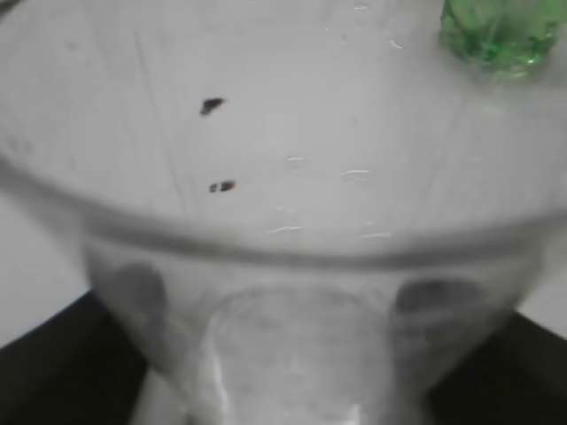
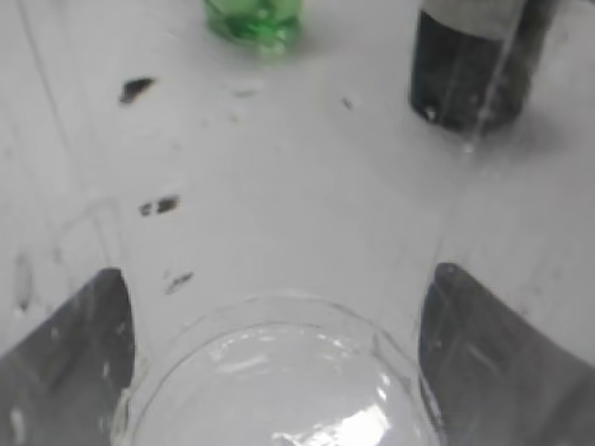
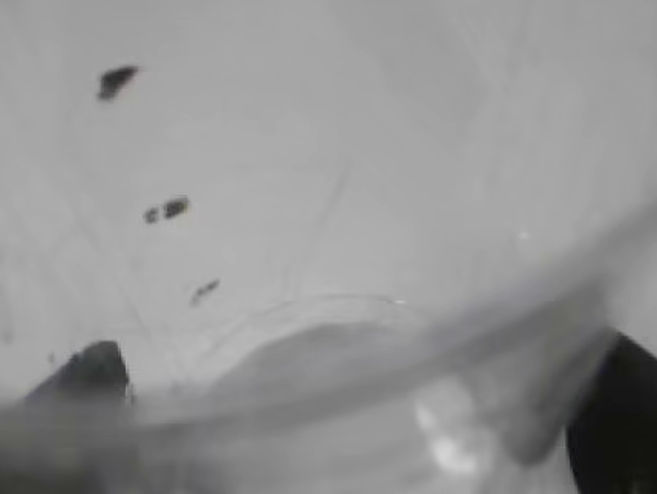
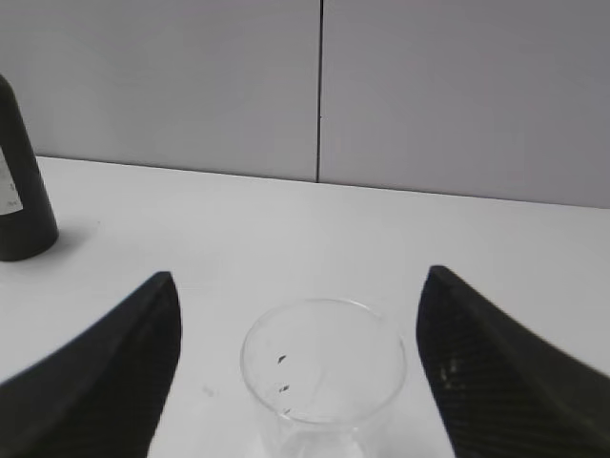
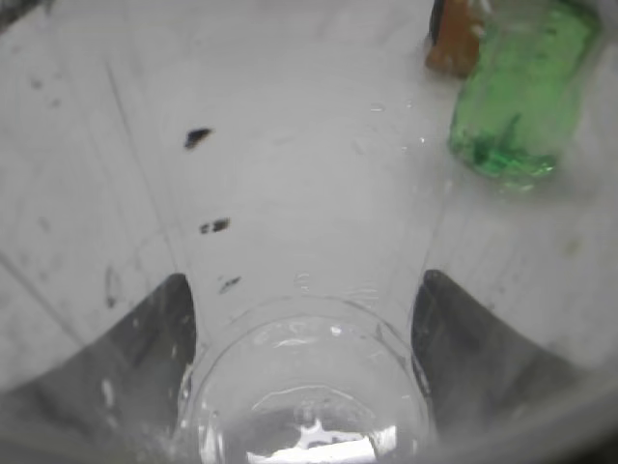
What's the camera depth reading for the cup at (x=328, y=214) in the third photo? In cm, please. 15.0 cm
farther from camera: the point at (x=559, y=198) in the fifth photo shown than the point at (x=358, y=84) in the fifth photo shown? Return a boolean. false
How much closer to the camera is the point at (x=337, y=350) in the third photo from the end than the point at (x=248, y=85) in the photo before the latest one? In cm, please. 36.0 cm
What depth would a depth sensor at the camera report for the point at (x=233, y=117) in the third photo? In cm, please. 16.9 cm
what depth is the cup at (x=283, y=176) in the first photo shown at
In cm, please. 17.1 cm
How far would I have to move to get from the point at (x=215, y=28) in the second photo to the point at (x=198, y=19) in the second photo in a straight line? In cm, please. 1.5 cm
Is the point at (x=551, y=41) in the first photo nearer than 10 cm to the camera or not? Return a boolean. false
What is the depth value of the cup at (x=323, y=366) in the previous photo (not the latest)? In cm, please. 30.6 cm
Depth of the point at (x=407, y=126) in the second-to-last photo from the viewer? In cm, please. 48.0 cm
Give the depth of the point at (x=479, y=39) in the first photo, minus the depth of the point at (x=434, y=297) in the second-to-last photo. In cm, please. 11.3 cm
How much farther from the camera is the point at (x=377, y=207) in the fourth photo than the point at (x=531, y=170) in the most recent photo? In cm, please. 23.8 cm
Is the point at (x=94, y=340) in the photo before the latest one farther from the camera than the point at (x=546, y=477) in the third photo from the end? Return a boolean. false
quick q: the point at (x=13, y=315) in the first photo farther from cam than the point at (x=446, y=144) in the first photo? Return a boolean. false
